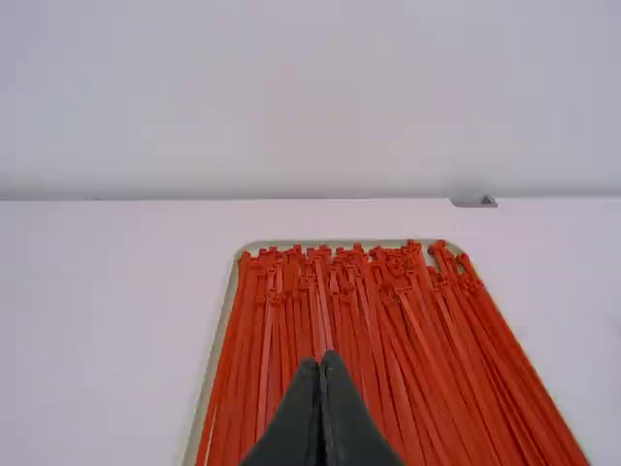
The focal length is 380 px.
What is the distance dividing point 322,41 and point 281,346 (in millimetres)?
373

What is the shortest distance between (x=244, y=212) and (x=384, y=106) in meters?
0.242

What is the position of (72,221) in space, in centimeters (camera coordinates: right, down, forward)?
(-32.5, -2.0, 49.4)

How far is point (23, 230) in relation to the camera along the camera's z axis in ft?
1.552

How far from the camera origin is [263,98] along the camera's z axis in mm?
507

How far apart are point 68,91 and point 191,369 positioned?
41.5 centimetres

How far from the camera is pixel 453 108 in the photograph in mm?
525

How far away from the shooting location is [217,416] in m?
0.271

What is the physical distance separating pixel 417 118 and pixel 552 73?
186 mm

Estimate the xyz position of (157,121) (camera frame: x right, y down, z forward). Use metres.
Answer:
(-0.221, -0.157, 0.516)

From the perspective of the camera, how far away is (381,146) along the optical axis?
55.0 centimetres

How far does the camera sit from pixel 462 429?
0.257 metres

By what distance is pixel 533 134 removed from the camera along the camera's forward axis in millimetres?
550

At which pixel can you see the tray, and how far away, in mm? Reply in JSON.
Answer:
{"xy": [234, 277], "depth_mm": 401}

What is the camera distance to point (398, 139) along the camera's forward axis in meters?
0.545

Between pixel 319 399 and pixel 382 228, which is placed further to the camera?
pixel 382 228

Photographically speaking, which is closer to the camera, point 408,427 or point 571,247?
point 408,427

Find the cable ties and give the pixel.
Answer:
(388, 331)

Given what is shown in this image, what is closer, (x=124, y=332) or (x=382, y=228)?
(x=124, y=332)
